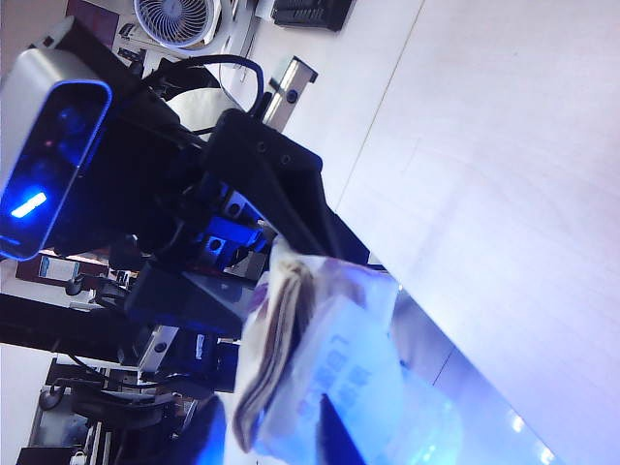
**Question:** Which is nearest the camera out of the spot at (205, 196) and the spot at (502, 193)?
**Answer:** spot at (205, 196)

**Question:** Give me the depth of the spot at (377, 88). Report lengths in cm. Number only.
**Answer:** 48.2

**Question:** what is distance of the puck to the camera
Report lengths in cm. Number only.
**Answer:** Not in frame

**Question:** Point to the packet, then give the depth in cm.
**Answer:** (358, 367), 10.7 cm

